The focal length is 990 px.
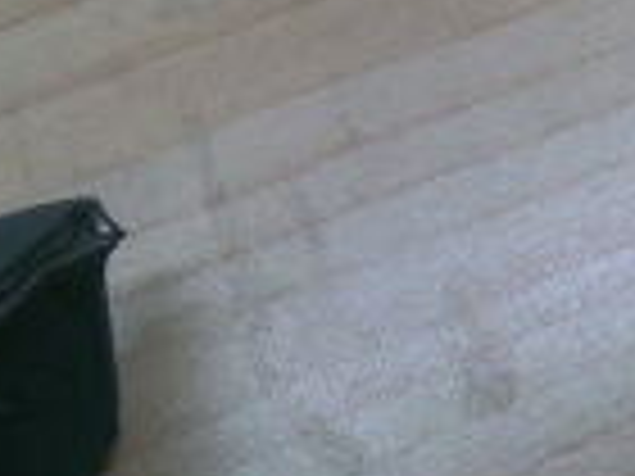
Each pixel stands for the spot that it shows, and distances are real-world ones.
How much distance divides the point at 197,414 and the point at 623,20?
6.6 centimetres

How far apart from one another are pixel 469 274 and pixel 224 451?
0.031 meters

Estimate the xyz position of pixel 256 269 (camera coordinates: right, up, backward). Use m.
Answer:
(-0.006, -0.003, -0.110)

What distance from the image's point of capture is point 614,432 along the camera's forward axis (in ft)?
0.326

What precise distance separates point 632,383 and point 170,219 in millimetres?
54

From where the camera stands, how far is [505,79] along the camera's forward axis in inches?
4.46

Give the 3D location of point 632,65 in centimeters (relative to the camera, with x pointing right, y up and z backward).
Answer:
(3.7, 2.0, -11.2)

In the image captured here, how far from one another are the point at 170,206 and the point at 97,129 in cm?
1.3

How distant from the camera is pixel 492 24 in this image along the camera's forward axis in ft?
0.380

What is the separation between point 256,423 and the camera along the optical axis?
105 millimetres

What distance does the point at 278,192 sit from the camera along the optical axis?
0.370 feet

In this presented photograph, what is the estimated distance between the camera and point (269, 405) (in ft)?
0.346

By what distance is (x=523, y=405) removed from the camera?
0.102 meters

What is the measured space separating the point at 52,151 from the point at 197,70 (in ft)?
0.062

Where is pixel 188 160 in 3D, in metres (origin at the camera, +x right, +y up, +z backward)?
(-0.014, 0.009, -0.116)

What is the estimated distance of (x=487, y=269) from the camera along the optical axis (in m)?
0.106

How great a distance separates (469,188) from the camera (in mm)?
110

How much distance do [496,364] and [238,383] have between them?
0.027 meters
